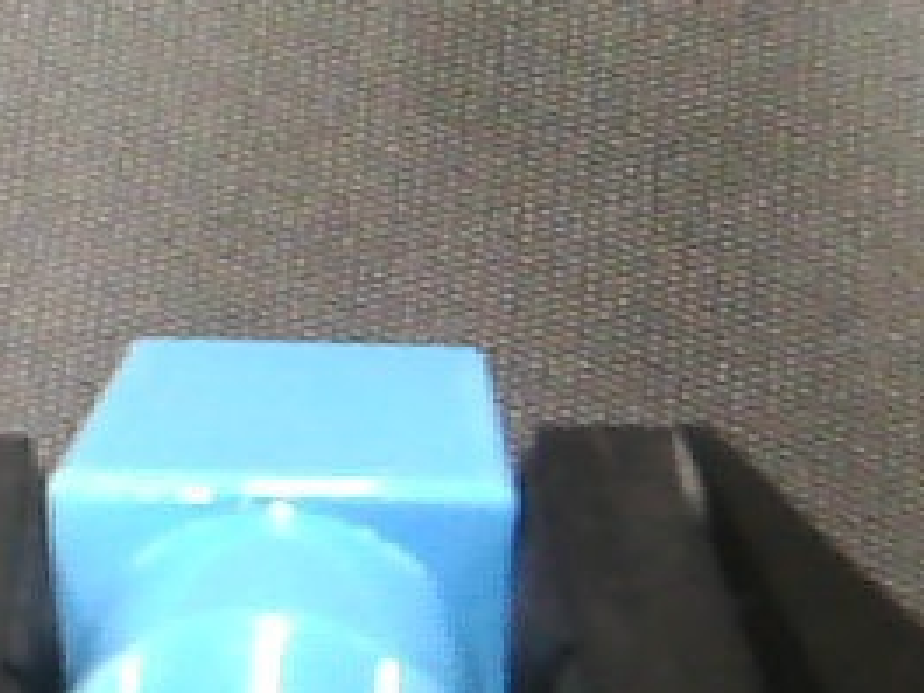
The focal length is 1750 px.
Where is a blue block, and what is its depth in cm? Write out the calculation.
Pixel: (281, 516)
Opposite edges: (61, 630), (505, 641)
Size in pixels = sqrt((505 - 61)^2 + (641 - 630)^2) = 444 px
Physical size ≈ 2.5 cm
Distance from the camera = focal length * physical size / size in pixels = 1750 * 2.5 / 444 = 9.9 cm
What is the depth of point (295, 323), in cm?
26.1
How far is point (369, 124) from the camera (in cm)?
26.6
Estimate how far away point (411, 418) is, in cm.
10.8
